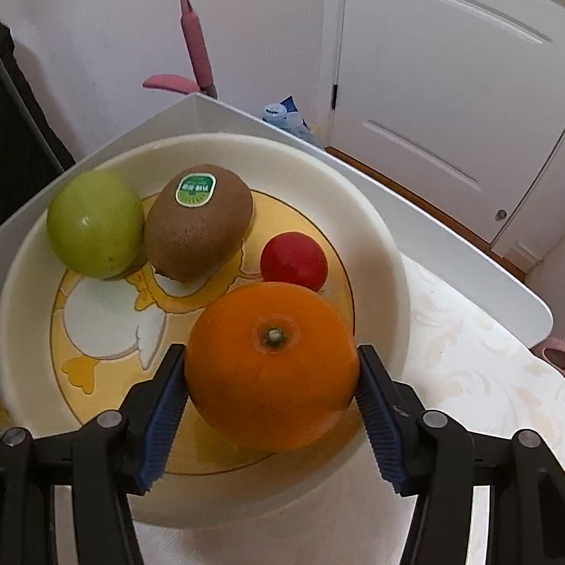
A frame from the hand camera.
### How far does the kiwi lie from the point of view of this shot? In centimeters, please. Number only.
15.2

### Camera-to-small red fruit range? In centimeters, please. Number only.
15.0

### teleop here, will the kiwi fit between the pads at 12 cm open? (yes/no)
Yes

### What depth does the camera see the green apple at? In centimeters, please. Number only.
14.2

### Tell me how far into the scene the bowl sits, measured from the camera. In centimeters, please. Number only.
14.9

